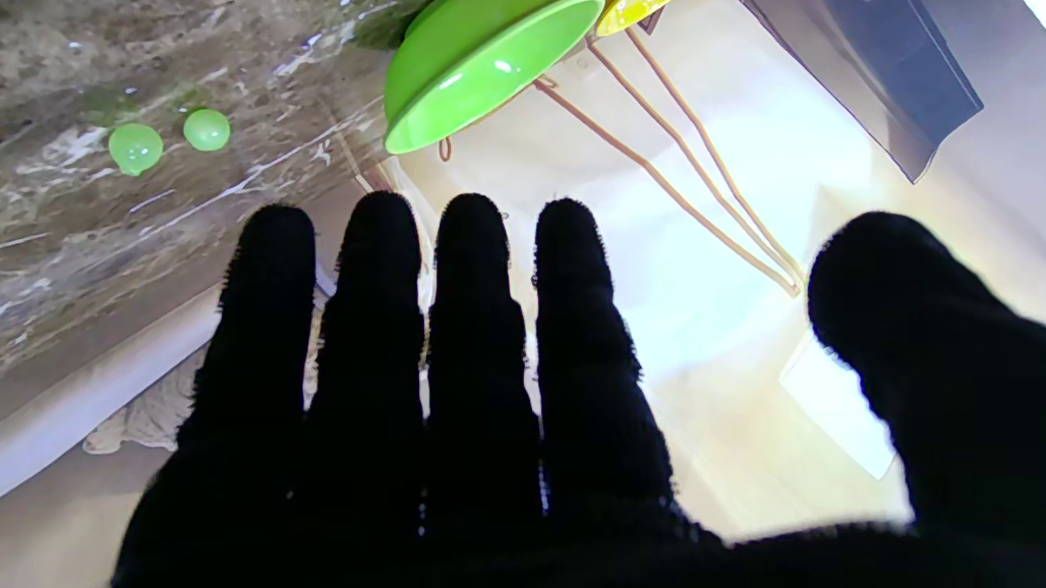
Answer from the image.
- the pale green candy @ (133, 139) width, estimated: 20 mm.
